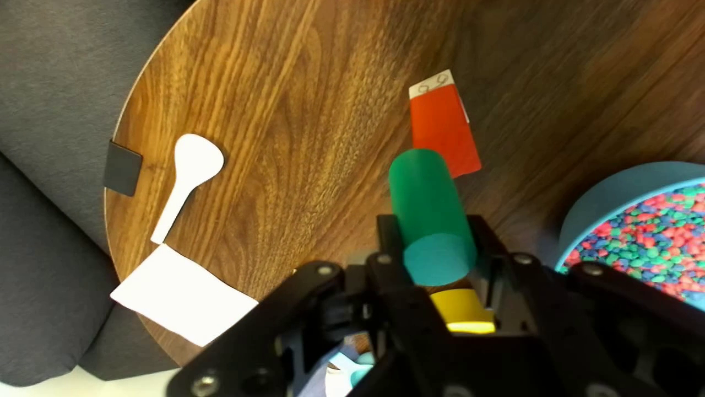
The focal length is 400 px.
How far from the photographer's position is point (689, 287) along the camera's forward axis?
12.83 inches

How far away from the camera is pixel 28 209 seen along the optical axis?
1202 millimetres

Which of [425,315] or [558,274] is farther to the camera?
[558,274]

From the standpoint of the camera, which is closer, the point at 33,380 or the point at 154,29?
the point at 154,29

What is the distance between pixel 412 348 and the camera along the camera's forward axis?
82 mm

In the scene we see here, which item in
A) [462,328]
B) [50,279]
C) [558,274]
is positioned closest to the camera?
[558,274]

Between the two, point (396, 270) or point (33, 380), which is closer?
point (396, 270)

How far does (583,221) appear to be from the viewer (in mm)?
286

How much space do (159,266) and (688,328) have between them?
1.406 ft

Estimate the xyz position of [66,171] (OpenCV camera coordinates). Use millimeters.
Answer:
(-838, -84, 1174)

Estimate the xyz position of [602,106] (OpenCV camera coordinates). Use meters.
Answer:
(0.173, -0.066, 0.284)

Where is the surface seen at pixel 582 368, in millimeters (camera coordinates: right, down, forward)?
(42, 31, 75)

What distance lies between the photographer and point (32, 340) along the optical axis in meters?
1.200

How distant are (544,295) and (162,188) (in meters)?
0.338

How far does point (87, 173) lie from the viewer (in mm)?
1175

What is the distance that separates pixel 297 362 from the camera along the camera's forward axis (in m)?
0.101

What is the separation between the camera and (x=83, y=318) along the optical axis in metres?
1.311

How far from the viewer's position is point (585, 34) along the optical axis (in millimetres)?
257

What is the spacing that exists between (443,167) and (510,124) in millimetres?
149

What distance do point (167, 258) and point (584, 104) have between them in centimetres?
39.5

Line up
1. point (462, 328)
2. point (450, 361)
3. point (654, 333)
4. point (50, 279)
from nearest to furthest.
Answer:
point (450, 361)
point (654, 333)
point (462, 328)
point (50, 279)

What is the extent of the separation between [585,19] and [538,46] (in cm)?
2.9

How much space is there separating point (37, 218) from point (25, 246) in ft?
0.295
